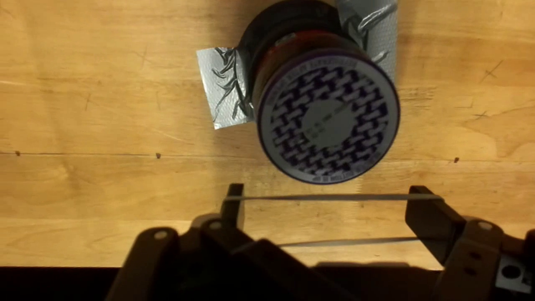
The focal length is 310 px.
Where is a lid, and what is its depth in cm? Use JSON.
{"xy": [327, 118], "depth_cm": 13.8}
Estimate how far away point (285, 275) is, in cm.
8.3
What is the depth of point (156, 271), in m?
0.090
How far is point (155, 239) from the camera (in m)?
0.104
